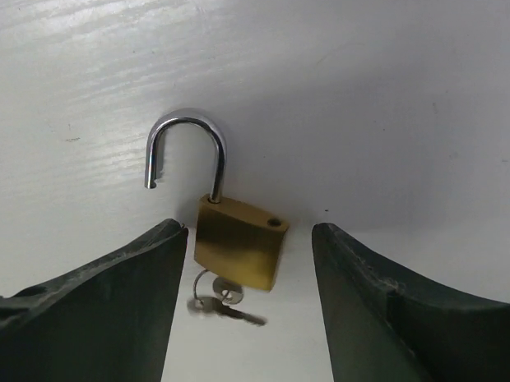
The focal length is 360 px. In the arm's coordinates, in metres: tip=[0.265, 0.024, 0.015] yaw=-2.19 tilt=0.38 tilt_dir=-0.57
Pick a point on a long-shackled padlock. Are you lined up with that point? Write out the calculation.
Long-shackled padlock: at (240, 232)
Going straight down, the gripper lands at: (248, 226)
Gap right in the image ≈ -0.003 m
Gap up in the image ≈ 0.000 m
Image right, in the arm's axes = (cos(yaw), sin(yaw)) = (cos(-2.19), sin(-2.19)) = (-0.580, -0.814)
Image up, in the arm's axes = (-sin(yaw), cos(yaw)) = (0.814, -0.580)
Move = gap right × image right + gap up × image up = -0.003 × (-0.580, -0.814) + 0.000 × (0.814, -0.580) = (0.002, 0.002) m
New position = tip + move = (0.265, 0.024) + (0.002, 0.002) = (0.267, 0.026) m
Length of the move = √(0.002² + 0.002²) = 0.003 m
Lined up (within 0.02 m)? 0.003 < 0.02, so yes
